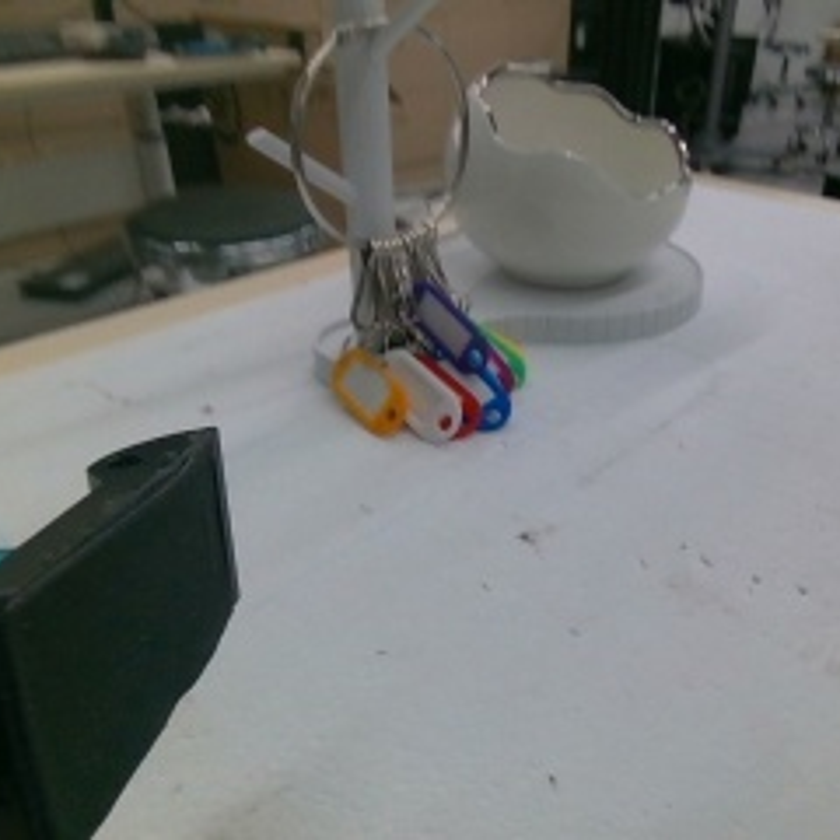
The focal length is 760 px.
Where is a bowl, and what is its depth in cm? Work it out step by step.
Position in the image: (572, 194)
Edges: (468, 159), (682, 213)
Size in the image = √((682 − 468)² + (213 − 159)²) = 221 px
Physical size ≈ 11.3 cm
Distance = focal length × physical size / size in the image = 760 × 11.3 / 221 = 38.9 cm
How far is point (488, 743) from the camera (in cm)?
18.6
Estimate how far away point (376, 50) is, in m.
0.280
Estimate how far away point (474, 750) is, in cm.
18.4
